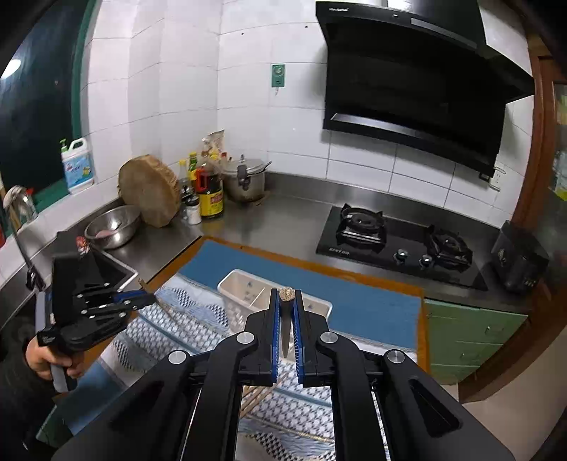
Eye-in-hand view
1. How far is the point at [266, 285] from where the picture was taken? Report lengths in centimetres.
39.2
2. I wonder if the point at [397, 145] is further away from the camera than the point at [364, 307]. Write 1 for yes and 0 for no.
1
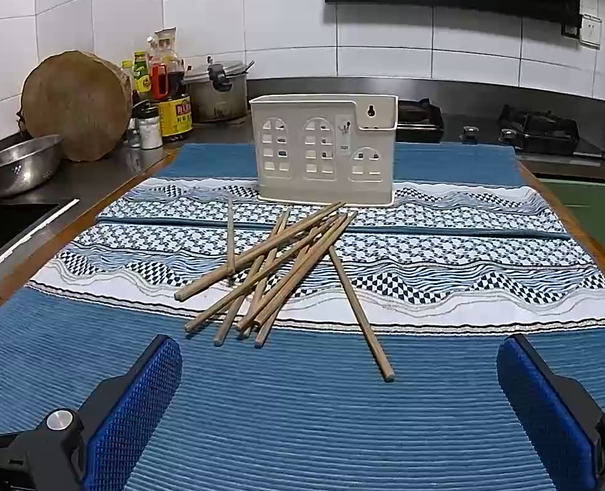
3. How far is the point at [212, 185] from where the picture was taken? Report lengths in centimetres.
62.9
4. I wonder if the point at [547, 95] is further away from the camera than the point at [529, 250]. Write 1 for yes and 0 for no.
1
